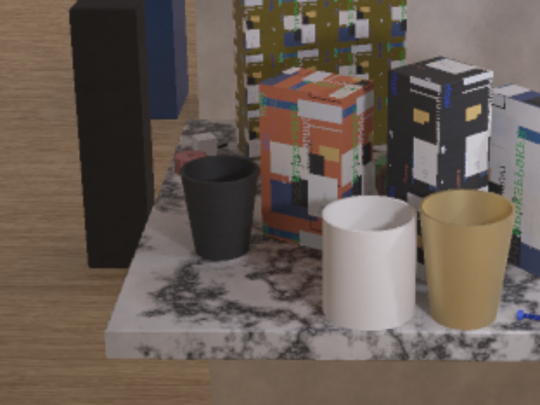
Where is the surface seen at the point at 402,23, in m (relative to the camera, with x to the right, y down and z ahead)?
(0.155, -0.209, 1.471)

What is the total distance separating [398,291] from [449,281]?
0.148ft

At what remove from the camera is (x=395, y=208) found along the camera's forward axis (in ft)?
3.694

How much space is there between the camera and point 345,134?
1.195 metres

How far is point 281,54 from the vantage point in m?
1.442

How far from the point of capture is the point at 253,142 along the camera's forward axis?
147.3 cm

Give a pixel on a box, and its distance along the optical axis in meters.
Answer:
[312, 149], 1.213 meters

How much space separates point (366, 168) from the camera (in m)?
1.245

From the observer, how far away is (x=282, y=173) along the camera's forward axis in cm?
124.2

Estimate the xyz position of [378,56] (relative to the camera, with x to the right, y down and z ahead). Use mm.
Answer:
(127, -171, 1478)

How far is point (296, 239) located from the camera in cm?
126.1

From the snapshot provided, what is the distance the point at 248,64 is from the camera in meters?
1.435

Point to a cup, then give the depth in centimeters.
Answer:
(220, 205), 120.1 centimeters
